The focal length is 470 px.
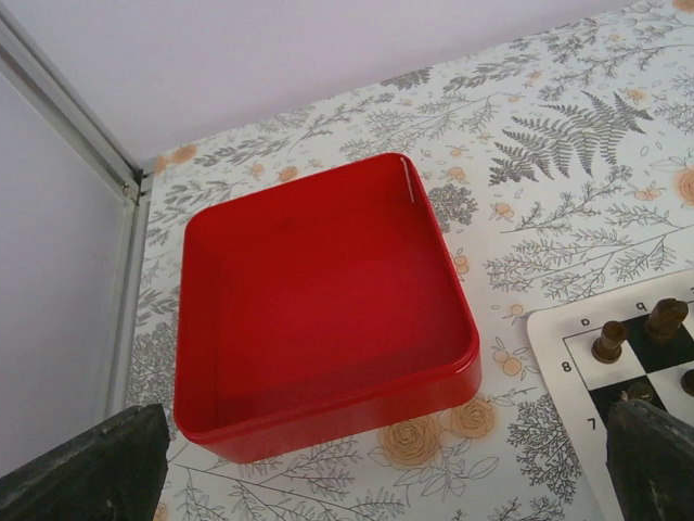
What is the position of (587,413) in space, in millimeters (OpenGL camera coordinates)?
(144, -91, -271)

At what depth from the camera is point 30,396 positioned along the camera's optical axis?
1.167 ft

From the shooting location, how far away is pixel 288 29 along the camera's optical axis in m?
0.47

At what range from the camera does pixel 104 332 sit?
17.82 inches

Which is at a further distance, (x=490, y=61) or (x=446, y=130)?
(x=490, y=61)

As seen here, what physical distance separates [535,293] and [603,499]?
133 mm

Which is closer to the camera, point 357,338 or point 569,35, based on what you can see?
point 357,338

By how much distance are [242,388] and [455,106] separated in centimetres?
32.8

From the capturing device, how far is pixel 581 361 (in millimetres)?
288

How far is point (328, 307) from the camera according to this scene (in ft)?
1.17

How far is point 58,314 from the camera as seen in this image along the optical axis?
406mm

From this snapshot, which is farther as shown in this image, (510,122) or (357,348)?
(510,122)

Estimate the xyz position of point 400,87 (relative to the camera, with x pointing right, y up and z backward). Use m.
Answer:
(0.058, 0.186, -0.502)

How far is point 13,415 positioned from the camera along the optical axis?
33.9 centimetres

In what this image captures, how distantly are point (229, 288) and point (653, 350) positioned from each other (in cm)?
31.2

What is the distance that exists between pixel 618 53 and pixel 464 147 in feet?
0.63

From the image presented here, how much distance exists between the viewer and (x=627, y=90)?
0.41 metres

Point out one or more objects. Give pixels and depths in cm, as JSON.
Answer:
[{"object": "red tray", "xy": [317, 304], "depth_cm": 36.2}]
